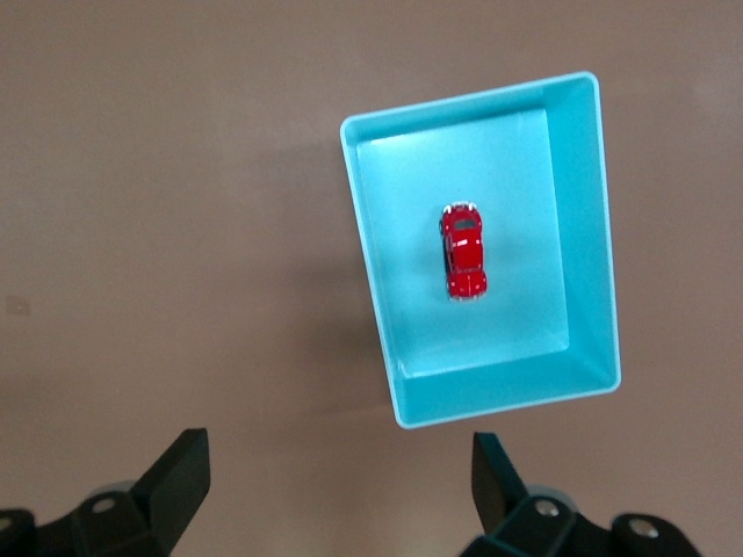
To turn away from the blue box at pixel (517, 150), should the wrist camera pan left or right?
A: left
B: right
A
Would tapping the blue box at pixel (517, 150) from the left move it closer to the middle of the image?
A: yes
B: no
B
